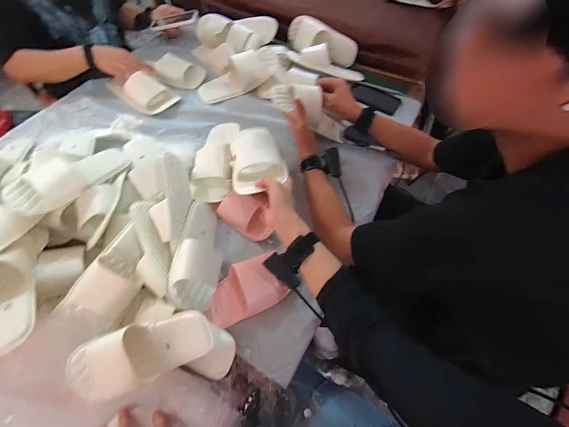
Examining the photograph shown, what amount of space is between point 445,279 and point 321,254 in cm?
18.3

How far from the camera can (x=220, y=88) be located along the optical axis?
80.5 cm

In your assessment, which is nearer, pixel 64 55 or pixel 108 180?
pixel 108 180

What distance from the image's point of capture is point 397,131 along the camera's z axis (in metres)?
0.71

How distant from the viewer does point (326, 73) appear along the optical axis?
793 millimetres

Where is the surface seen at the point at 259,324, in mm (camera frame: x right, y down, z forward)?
(-50, 220, 516)

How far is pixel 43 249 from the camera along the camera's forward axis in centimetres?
53.0

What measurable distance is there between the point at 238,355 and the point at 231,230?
25.3 cm

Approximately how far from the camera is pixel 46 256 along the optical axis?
527 millimetres

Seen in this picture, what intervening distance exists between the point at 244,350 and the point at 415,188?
1325 mm

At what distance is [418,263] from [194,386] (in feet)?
1.40

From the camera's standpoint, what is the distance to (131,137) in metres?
0.68

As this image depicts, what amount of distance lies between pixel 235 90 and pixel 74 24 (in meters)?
0.55

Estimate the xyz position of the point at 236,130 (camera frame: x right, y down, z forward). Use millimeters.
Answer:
(-129, -226, 708)

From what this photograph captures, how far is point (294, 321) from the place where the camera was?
520 millimetres

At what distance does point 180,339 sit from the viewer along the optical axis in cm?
43.5

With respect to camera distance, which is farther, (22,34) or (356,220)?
(22,34)

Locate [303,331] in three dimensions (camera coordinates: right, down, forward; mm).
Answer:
(37, 233, 517)

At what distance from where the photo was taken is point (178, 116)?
74.7 centimetres

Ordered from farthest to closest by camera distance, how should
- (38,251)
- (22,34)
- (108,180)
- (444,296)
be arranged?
(22,34)
(108,180)
(38,251)
(444,296)

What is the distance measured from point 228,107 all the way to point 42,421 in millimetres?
767

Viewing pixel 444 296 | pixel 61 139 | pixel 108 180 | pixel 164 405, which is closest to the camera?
pixel 444 296
